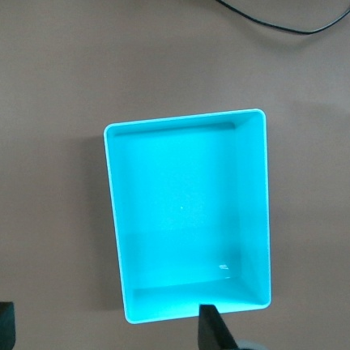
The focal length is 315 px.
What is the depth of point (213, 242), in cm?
59.9
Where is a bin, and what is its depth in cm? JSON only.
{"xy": [258, 210], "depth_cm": 51.7}
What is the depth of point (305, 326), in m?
0.631
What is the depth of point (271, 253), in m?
0.604
